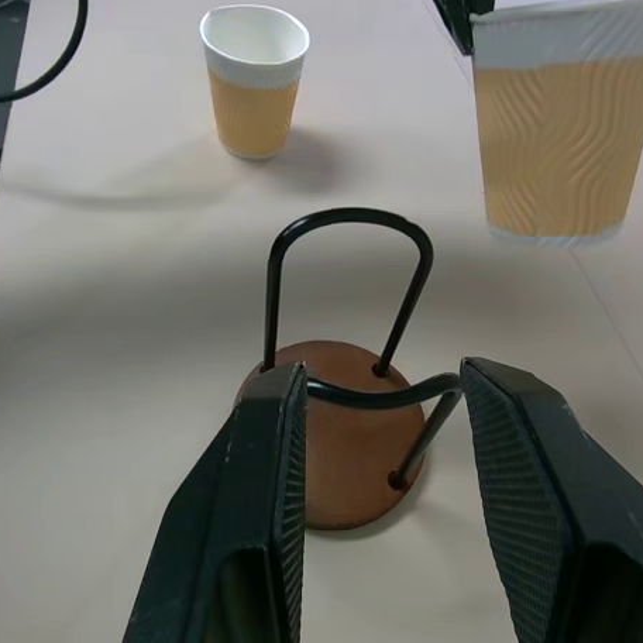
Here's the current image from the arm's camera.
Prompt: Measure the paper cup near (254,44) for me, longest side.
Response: 101 mm

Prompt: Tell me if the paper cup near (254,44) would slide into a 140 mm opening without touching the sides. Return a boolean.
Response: true

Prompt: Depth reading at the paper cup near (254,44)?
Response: 393 mm

